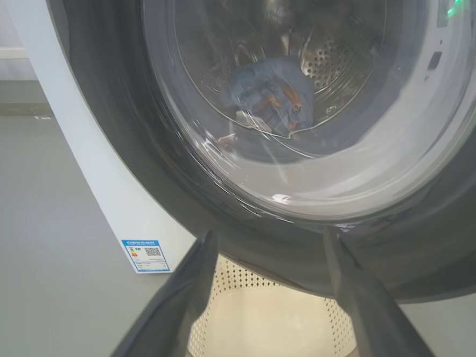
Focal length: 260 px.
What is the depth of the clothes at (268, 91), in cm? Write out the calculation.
Physical size ≈ 14.0 cm
Opposite edges: (229, 80), (313, 104)
Size in pixels = √((313 - 229)² + (104 - 80)²) = 87 px
Distance from the camera = focal length · physical size / size in pixels = 260 · 14.0 / 87 = 41.8 cm
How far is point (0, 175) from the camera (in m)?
0.700
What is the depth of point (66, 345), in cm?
42.6
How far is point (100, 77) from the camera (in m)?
0.245
